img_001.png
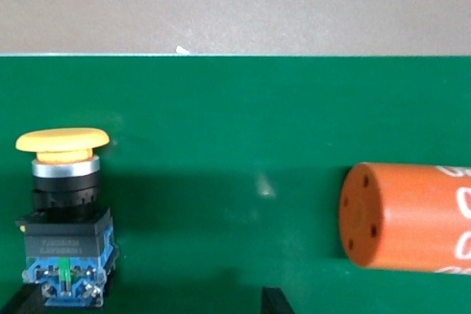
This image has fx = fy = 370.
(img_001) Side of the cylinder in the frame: right.
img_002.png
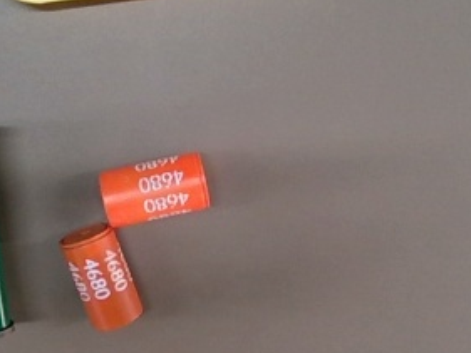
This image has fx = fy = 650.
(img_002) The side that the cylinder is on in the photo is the left.
